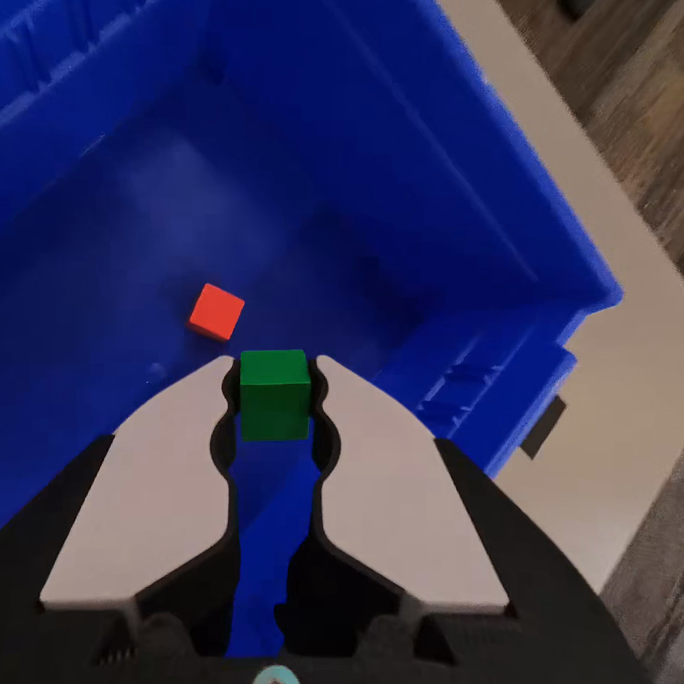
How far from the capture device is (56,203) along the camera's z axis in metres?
0.188

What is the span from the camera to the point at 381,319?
264 millimetres

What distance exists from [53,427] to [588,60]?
1.731 meters

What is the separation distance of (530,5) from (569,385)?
1.431 m

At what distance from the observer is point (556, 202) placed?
0.600 ft

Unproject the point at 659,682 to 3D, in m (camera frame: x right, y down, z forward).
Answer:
(1.049, 1.169, 1.525)

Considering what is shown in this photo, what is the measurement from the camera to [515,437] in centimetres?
16.7

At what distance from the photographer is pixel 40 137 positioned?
163mm

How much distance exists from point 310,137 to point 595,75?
1.581 meters

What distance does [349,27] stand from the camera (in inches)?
6.98

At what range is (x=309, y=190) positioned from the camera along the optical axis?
24.8 centimetres

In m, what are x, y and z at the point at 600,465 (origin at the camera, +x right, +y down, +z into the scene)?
(0.180, 0.094, 0.339)

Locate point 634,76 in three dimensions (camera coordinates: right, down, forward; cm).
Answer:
(83.6, -76.3, 156.0)

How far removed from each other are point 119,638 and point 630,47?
1.941 meters

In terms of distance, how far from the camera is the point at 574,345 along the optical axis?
13.11 inches

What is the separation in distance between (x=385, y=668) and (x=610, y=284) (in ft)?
0.599

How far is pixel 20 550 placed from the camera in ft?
0.191

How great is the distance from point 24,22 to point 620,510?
430mm
